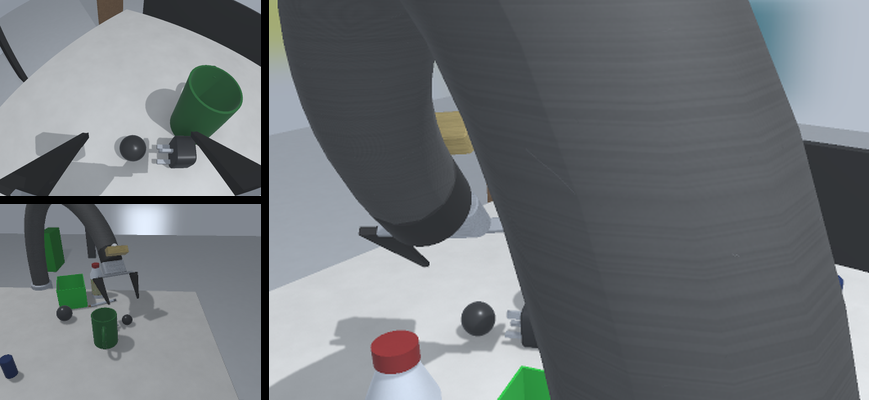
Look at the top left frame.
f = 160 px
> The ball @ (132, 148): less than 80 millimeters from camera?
No
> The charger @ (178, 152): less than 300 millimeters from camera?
Yes
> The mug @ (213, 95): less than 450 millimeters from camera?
Yes
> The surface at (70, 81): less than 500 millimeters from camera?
Yes
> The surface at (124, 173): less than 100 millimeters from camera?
No
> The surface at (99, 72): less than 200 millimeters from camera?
No
